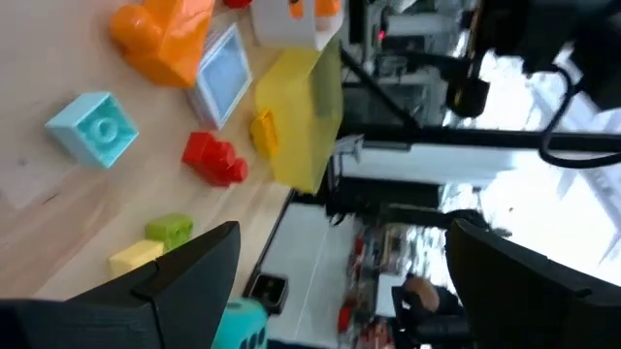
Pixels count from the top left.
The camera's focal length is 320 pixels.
Query: Please report the distance between the lens and the light blue block at (93, 129). [mm] No need to be exact. Digits only.
Result: 174
Query: The yellow block at (146, 250): how far in front of the fingers, along the direction the hand points, in mm? No need to be exact. Digits only.
Result: 97
Query: How far must the fingertips go to be at the green block at (169, 228), in mm? No need to be exact. Digits only.
Result: 184
Query: For alignment with the light blue block at (93, 129), would you move the gripper left or right?
Result: left
Query: Compute the x-y correction (end-effector frame, no approach) needed to point the gripper at the yellow block at (146, 250). [mm] No need to be exact. Digits only. Count left and down as positive.
Result: +131, +71
